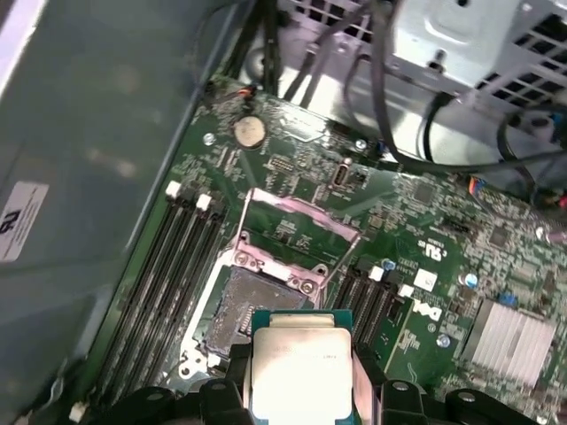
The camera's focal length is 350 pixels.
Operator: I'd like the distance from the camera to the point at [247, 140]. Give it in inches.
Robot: 9.0 inches or so.
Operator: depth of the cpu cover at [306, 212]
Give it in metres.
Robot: Roughly 0.232 metres.
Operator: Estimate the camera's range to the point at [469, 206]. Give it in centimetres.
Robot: 23.5 centimetres.
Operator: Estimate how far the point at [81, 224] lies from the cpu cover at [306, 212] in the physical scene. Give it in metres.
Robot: approx 0.130 metres
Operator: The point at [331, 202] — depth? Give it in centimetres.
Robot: Around 23.3 centimetres.
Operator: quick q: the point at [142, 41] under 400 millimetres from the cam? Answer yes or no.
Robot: yes
